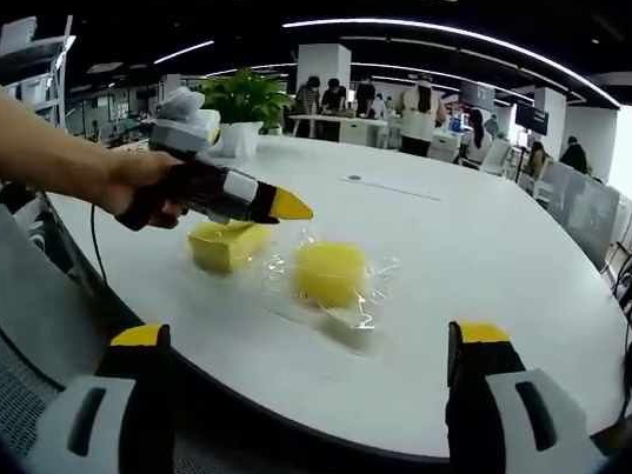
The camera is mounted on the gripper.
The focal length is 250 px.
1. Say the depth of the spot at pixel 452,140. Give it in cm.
Close to 264.6 centimetres.
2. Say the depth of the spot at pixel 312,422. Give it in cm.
Close to 15.1 centimetres.
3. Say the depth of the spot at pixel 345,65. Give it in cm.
Close to 487.8 centimetres.
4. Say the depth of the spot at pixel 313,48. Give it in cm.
Close to 454.3 centimetres.
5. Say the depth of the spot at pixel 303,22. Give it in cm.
Close to 308.9 centimetres.
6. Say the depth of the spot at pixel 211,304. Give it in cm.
Close to 25.2 centimetres.
